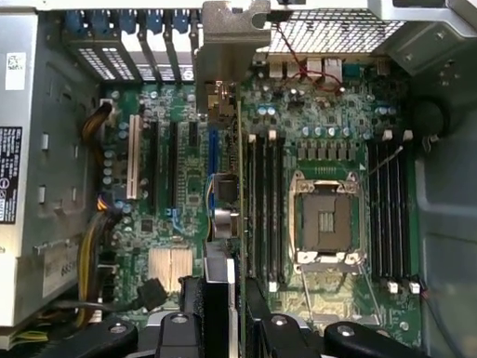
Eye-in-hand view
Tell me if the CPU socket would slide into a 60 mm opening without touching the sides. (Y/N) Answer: N
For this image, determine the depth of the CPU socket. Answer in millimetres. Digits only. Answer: 366
